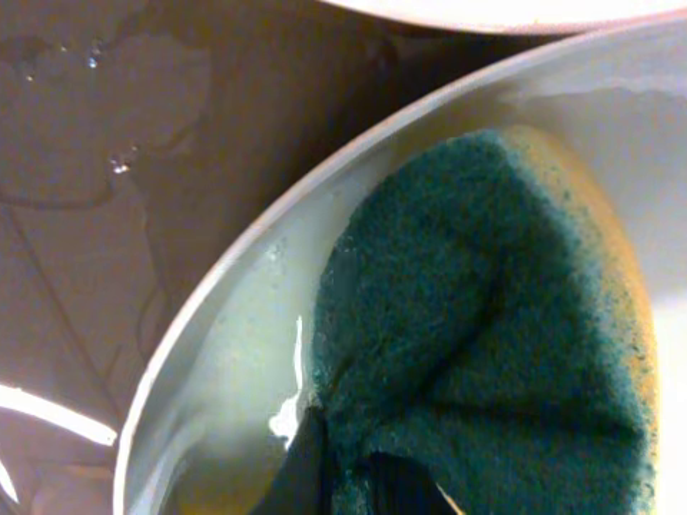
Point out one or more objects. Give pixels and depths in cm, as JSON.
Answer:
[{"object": "sponge", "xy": [500, 329], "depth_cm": 9.8}]

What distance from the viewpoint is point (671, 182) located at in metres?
0.10

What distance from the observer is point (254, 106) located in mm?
82

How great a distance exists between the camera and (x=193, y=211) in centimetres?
8.9

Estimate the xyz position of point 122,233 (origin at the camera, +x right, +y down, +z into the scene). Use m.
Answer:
(-0.042, -0.004, 0.089)

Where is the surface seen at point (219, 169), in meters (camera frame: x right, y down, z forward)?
(-0.023, -0.016, 0.086)

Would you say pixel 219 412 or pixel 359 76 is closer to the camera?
pixel 359 76

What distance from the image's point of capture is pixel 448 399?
101mm

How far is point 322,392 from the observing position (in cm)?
10.1

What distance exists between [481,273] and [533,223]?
0.01m

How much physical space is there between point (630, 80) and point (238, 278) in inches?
3.35

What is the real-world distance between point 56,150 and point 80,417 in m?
0.06

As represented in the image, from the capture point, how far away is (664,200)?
0.317 feet

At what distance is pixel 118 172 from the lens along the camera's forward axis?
85 mm

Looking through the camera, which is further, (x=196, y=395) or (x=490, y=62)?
(x=196, y=395)

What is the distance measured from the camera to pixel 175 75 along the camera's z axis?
79mm

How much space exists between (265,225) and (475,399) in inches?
2.32

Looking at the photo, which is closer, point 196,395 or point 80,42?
point 80,42
